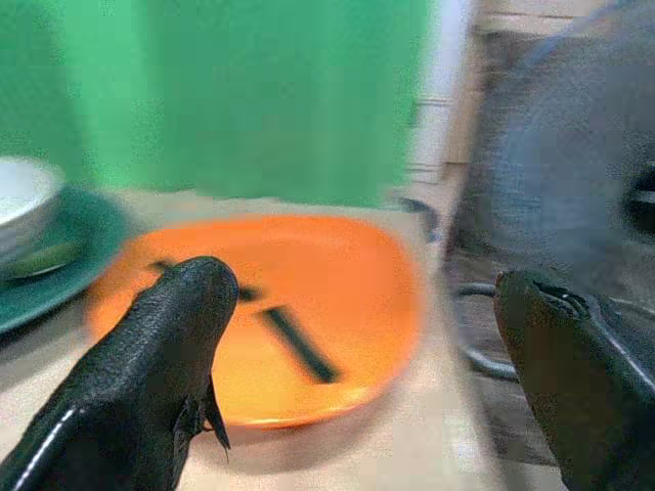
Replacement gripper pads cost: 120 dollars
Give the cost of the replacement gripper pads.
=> 120 dollars
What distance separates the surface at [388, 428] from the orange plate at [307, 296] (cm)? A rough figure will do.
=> approximately 12 centimeters
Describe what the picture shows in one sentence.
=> Two dark gripper fingers reach over a table holding an orange plate with dark strips on it, beside a green plate with a white bowl, with a green backdrop behind and a blurry round fan-like object on the right.
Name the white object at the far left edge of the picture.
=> A white bowl
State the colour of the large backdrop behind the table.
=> The backdrop is bright green.
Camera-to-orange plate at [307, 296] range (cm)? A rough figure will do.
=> approximately 31 centimeters
